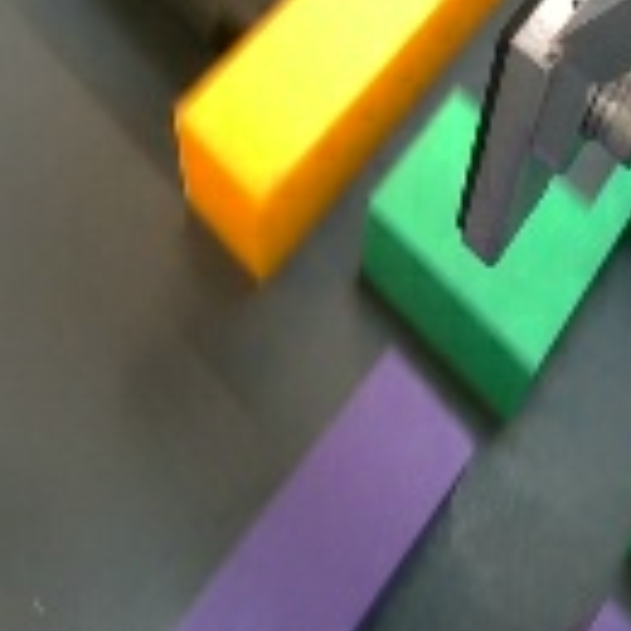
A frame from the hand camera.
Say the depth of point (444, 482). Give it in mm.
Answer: The depth is 200 millimeters.
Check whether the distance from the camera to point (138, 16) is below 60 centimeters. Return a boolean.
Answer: True
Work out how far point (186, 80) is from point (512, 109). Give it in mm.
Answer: Roughly 184 millimeters.
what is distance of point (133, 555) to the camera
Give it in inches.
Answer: It's roughly 8.7 inches from the lens.
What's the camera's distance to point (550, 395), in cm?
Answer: It's 24.1 centimeters away.
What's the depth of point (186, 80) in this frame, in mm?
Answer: It's 279 millimeters away.
